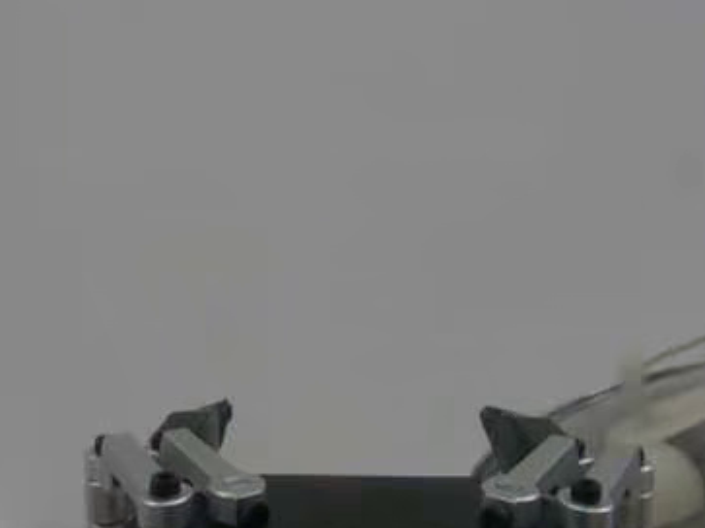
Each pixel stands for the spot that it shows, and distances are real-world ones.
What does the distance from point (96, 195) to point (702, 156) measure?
647 mm

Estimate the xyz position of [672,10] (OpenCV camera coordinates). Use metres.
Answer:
(0.332, -0.263, 0.673)

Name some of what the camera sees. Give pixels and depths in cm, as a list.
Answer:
- table (354, 426): 69.1 cm

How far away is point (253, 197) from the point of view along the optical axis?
699 millimetres

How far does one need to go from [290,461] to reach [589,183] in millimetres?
435

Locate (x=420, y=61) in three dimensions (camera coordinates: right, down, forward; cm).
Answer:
(7.2, -21.8, 69.2)

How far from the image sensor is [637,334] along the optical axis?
2.245 feet

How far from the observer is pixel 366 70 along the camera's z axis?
0.695m

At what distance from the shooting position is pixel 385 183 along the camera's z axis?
0.693m

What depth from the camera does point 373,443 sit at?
2.262ft

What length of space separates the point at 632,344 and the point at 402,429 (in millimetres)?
259

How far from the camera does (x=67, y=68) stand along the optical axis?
0.682m

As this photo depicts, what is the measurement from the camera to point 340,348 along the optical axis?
27.32 inches

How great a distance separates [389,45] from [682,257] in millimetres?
382

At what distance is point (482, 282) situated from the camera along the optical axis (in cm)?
68.9
